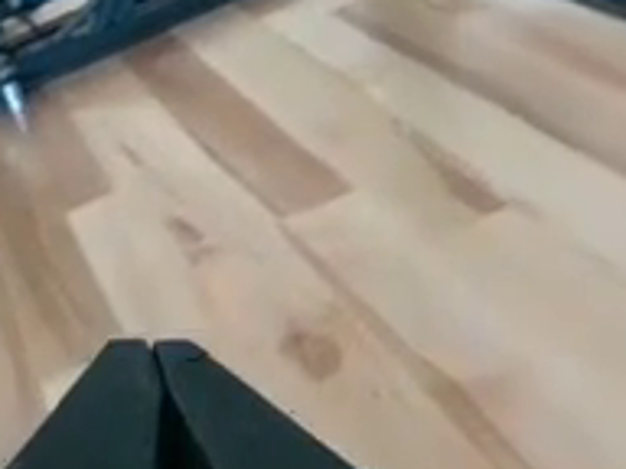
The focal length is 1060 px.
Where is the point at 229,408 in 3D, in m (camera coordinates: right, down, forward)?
(-0.007, 0.015, 0.090)

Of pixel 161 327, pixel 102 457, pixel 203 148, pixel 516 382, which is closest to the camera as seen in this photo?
pixel 102 457

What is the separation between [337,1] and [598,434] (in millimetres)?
437

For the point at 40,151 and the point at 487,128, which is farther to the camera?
the point at 40,151

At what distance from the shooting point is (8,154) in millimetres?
676

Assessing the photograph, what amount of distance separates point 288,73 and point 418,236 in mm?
211

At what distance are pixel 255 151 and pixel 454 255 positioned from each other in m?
0.161

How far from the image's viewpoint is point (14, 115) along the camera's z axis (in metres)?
0.726

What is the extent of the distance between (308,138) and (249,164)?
36 mm

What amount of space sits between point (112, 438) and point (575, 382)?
13.25 inches

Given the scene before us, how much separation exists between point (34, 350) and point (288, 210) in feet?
0.472

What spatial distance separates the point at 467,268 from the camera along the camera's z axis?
1.529ft

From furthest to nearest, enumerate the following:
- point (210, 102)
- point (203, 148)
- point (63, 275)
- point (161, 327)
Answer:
point (210, 102) > point (203, 148) > point (63, 275) > point (161, 327)

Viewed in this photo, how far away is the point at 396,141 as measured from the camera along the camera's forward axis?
56.5cm

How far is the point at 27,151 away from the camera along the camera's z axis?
0.673 metres

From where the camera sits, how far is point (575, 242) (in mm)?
466

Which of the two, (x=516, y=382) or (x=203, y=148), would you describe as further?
(x=203, y=148)

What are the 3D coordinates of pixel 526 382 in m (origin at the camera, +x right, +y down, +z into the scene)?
(0.072, 0.053, 0.403)

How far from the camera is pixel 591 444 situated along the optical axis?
14.74 inches

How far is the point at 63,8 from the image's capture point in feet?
2.746

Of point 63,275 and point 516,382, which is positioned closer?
point 516,382

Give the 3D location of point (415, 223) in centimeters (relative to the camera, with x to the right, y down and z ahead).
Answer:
(4.3, -0.5, 50.2)

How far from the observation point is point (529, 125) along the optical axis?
1.805 feet
